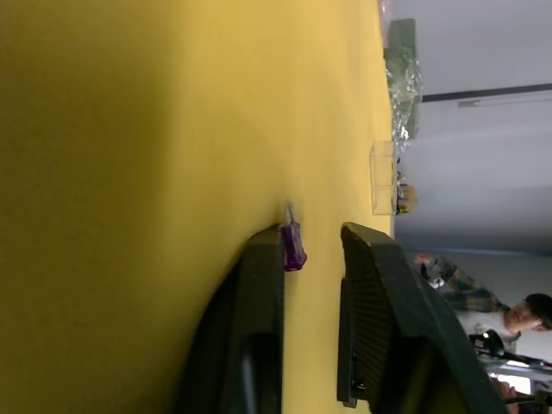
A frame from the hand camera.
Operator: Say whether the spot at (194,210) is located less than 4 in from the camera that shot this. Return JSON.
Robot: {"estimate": true}
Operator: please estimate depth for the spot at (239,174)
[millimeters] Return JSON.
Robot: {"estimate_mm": 82}
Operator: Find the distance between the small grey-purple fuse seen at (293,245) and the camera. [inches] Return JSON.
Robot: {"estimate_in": 3.6}
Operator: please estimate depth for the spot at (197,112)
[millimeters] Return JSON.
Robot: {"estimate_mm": 67}
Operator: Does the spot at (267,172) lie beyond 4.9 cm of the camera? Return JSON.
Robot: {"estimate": true}
